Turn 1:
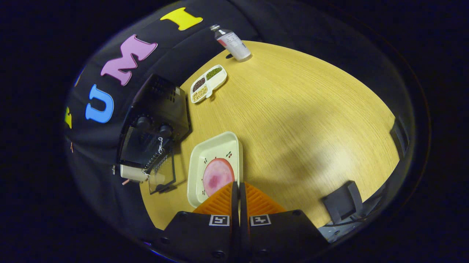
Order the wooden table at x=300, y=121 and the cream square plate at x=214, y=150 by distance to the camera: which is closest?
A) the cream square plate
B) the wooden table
B)

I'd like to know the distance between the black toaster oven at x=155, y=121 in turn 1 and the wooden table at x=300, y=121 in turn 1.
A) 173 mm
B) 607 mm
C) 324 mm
C)

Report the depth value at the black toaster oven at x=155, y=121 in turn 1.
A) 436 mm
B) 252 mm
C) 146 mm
B)

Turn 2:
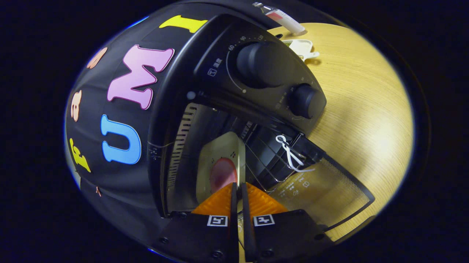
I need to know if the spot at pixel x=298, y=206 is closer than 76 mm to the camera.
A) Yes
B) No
B)

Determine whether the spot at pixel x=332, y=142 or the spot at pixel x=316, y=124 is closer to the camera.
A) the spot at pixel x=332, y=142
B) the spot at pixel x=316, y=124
A)

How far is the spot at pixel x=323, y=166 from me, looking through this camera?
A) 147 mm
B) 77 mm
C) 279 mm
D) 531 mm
A)

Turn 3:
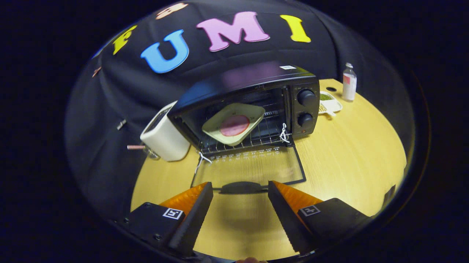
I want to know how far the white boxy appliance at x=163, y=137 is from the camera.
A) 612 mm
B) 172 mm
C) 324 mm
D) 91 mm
C)

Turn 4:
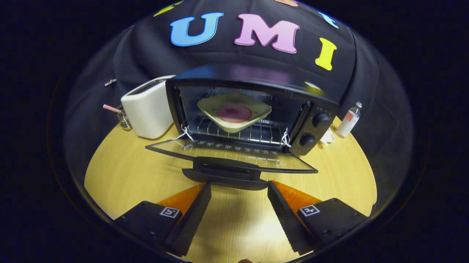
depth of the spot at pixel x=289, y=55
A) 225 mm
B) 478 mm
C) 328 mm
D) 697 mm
B)

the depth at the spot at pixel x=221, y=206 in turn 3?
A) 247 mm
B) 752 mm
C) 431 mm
A)

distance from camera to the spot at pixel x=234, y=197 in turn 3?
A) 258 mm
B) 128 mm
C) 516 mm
A)

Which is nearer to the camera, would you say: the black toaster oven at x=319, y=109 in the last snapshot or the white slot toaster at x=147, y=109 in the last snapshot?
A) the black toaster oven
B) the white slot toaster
A)

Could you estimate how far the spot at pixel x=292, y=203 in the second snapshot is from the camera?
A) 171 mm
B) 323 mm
A)

